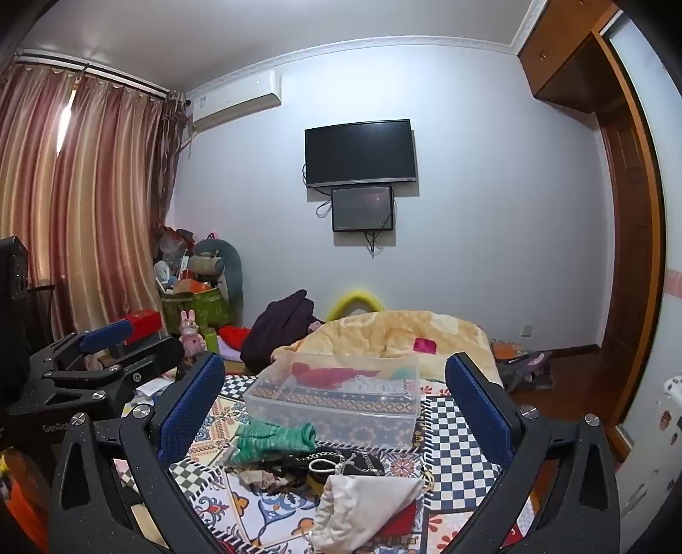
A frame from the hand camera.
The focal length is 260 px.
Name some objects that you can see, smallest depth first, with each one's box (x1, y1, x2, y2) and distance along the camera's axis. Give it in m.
1. green knitted sock: [230, 420, 316, 465], 0.276 m
2. clear plastic box: [243, 352, 420, 448], 0.446 m
3. yellow floral blanket: [273, 311, 501, 384], 0.905 m
4. dark purple garment: [241, 289, 316, 374], 1.113 m
5. black flat screen television: [305, 120, 416, 187], 1.525 m
6. white air conditioner: [193, 70, 281, 133], 1.589 m
7. small black monitor: [331, 185, 394, 232], 1.617 m
8. green storage bin: [161, 288, 233, 336], 1.713 m
9. striped curtain: [150, 91, 188, 238], 1.740 m

